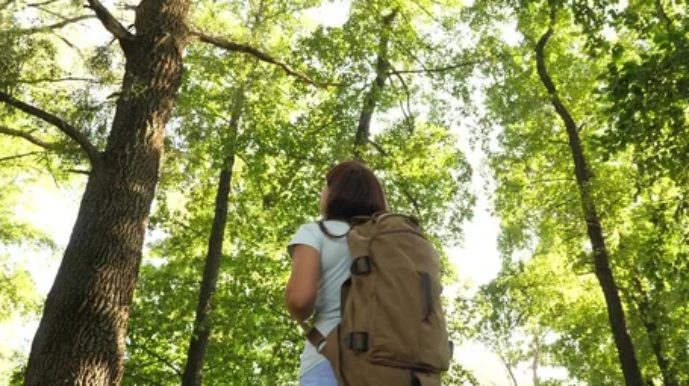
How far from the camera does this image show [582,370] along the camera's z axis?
691 inches

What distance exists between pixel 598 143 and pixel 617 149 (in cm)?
20

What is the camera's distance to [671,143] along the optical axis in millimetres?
6326

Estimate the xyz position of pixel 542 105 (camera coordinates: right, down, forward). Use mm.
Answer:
(4256, -1885, 14775)

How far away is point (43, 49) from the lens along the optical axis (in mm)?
7732

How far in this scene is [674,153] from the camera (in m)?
6.47

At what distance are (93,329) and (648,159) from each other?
505cm

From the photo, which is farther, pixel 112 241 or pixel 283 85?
pixel 283 85

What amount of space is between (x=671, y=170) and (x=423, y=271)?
5.23 m

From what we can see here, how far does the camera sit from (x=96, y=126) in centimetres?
678

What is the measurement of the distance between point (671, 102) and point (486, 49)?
27.2 ft

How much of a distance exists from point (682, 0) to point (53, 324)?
7.43 meters

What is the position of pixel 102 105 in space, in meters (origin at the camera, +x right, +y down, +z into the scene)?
(-2.29, -0.83, 6.73)

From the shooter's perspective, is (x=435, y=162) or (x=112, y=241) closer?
(x=112, y=241)

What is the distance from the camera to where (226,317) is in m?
12.2

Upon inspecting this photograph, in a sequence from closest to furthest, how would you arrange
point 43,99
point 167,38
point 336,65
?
point 167,38
point 43,99
point 336,65

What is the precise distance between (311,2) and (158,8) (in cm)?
524

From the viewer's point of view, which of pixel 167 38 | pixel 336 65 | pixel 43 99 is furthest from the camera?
pixel 336 65

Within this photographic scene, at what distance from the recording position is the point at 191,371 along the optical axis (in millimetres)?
11720

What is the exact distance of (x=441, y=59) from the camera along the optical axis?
1446cm

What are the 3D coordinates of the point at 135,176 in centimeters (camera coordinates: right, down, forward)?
(-150, -12, 513)

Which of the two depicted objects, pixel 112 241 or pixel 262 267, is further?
pixel 262 267

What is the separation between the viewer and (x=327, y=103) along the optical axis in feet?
43.5
